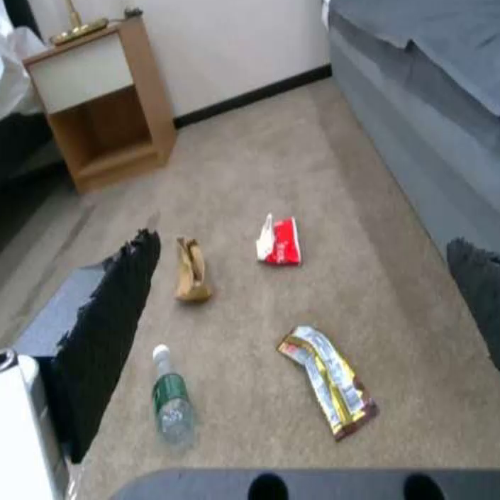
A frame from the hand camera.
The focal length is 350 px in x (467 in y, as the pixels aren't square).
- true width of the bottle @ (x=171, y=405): 6 centimetres
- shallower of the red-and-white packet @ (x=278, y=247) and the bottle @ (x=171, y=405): the bottle
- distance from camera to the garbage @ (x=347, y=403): 53 centimetres
